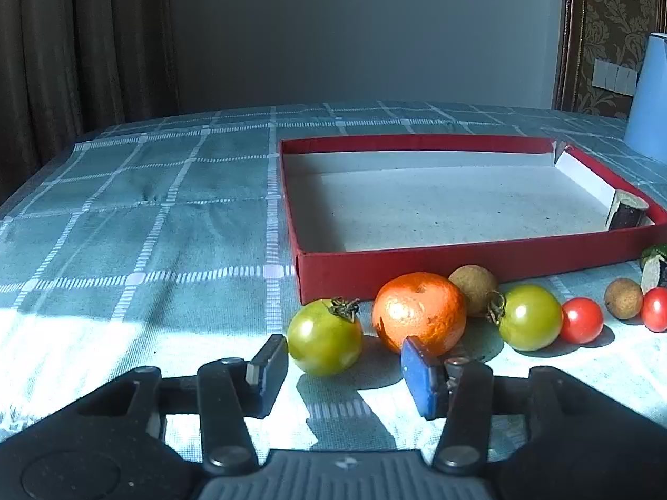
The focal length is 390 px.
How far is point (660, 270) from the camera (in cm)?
19.3
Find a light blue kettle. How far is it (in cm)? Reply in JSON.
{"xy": [664, 101], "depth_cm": 46.3}
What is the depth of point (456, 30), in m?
1.021
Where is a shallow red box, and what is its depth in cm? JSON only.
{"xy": [488, 259], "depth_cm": 20.8}
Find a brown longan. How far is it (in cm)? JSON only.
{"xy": [474, 286], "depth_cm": 19.0}
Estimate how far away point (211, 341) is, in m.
0.183
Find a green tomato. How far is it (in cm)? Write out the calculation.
Location: (324, 337)
Endpoints: (321, 299), (329, 375)
Span in the image = sqrt((329 - 321)^2 + (375 - 299)^2) = 76 px
True span ≈ 3.1 cm
Distance from the camera = focal length * true span / span in the image = 390 * 3.1 / 76 = 15.9 cm
